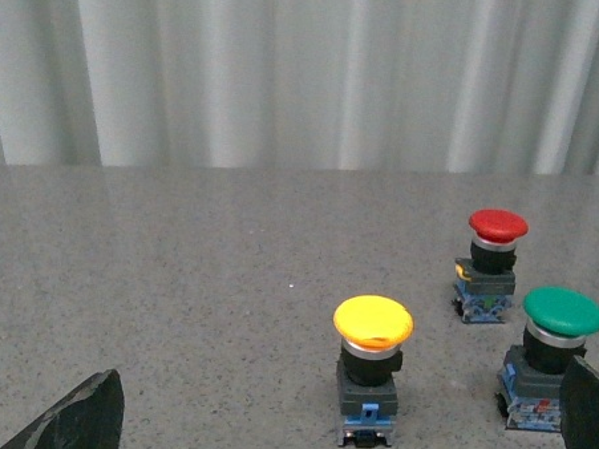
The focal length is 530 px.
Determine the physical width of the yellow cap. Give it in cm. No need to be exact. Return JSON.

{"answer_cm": 4}

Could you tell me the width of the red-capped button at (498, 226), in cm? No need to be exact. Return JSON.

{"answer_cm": 4}

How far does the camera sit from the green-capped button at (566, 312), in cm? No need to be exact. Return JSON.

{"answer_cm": 26}

